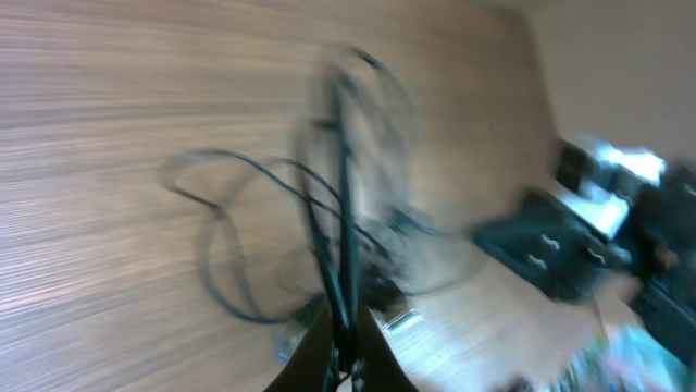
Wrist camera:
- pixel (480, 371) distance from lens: 56.3 centimetres
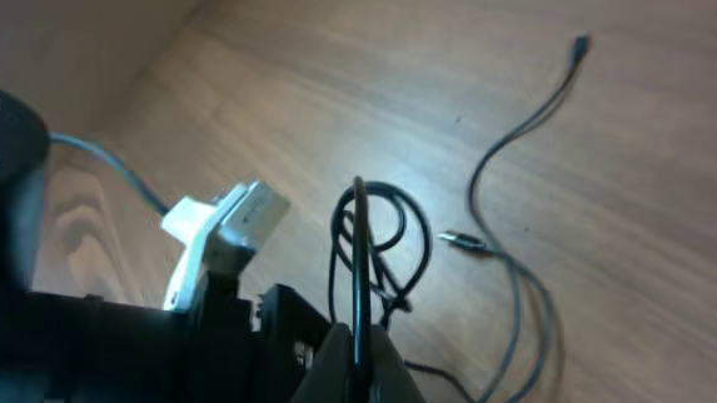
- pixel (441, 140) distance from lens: 36.2 centimetres
